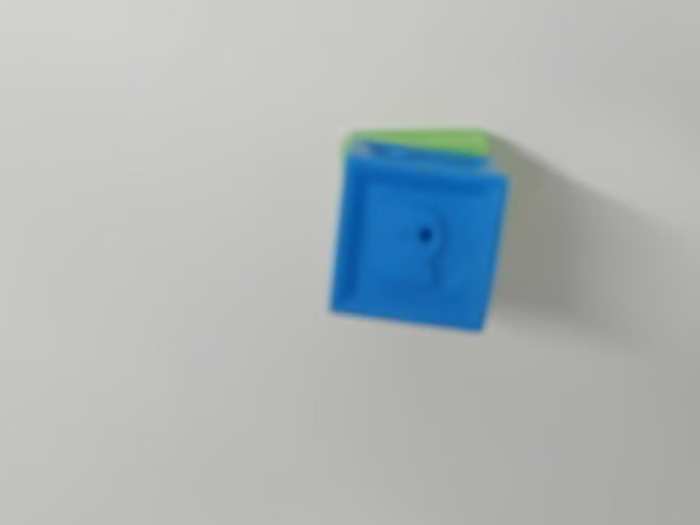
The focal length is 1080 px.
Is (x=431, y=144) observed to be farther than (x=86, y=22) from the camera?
No

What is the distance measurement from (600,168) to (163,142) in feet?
0.592

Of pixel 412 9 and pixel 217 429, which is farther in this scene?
pixel 217 429

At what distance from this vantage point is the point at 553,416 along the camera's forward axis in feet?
1.537

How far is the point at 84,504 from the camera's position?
491mm

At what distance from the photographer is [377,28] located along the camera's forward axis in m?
0.446

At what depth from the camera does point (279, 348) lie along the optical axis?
0.472 metres

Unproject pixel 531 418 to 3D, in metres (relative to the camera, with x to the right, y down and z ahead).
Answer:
(0.080, 0.069, 0.469)

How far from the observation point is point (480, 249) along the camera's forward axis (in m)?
0.361

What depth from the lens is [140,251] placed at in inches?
18.46

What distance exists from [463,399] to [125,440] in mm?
151

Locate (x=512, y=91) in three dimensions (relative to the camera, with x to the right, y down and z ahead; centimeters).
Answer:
(6.6, -7.0, 44.6)

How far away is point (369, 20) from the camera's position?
44.6 centimetres

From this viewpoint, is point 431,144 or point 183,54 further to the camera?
point 183,54

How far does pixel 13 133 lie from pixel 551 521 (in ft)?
0.928

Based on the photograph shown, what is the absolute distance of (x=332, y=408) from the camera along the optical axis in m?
0.475

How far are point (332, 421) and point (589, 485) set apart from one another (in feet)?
0.389

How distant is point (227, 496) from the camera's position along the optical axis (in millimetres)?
486

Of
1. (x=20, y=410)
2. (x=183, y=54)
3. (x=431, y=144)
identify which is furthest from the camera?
(x=20, y=410)

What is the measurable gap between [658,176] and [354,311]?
159 millimetres

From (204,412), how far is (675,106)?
239 millimetres

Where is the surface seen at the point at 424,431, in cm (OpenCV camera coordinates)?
(3.3, 7.5, 47.4)

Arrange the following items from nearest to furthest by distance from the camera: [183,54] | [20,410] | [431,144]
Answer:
1. [431,144]
2. [183,54]
3. [20,410]
